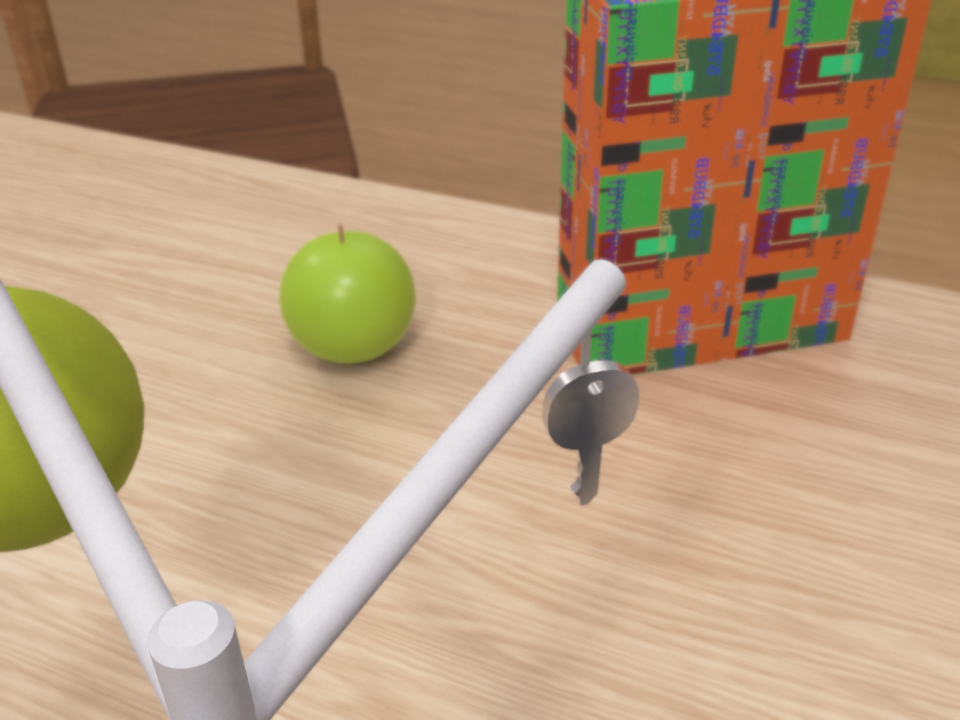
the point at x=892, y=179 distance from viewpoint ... 7 ft
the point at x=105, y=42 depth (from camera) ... 10 ft
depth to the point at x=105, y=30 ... 10 ft
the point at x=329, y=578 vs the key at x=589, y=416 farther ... the key at x=589, y=416
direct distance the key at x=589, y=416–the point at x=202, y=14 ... 11 ft
